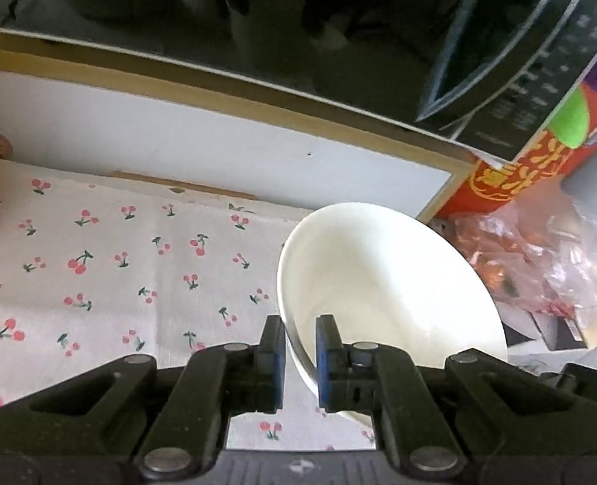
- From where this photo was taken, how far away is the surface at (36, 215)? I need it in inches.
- About 10.6 in.
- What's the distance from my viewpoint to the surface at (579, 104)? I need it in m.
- About 0.357 m.
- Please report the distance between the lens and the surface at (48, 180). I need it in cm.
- About 28.9 cm.
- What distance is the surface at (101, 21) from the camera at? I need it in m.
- About 0.204 m.
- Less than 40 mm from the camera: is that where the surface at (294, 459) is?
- No.
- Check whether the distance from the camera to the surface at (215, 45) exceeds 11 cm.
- Yes.
